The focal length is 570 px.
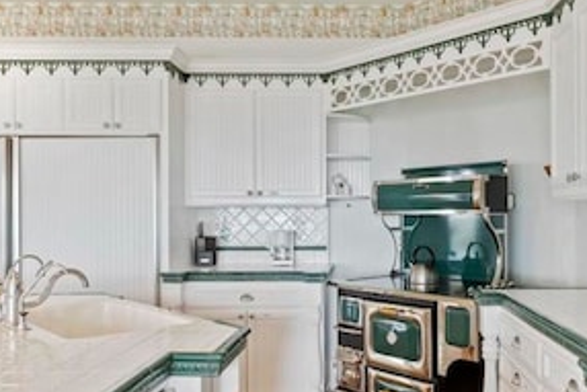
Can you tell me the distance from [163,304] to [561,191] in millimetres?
2424

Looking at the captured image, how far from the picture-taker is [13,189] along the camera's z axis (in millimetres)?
3831

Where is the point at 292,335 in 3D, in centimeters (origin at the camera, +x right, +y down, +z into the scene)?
(2, 88, 353)

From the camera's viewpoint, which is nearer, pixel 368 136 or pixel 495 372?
pixel 495 372

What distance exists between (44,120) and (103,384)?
301 cm

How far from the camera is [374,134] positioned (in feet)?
13.0

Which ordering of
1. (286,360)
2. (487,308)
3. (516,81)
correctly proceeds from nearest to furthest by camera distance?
(487,308), (516,81), (286,360)

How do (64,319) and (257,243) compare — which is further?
(257,243)

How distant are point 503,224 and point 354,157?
127cm

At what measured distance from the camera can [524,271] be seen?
3034mm

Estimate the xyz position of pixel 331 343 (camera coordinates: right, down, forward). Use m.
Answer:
(0.26, 0.95, 3.59)

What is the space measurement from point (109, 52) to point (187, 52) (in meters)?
0.46

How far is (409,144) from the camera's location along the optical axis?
3.77 metres

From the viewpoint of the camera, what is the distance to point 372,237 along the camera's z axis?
3927 mm

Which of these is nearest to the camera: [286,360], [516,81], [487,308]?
[487,308]

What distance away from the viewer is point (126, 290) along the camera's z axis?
12.0ft

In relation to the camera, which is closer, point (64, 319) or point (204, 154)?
point (64, 319)

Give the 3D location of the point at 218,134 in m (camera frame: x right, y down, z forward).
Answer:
(-0.46, -0.40, 3.91)

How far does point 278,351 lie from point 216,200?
1090 mm

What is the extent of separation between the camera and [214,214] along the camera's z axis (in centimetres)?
417

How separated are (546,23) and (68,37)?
9.53ft

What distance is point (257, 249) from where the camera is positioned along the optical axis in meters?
4.09

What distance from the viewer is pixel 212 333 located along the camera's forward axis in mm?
1642
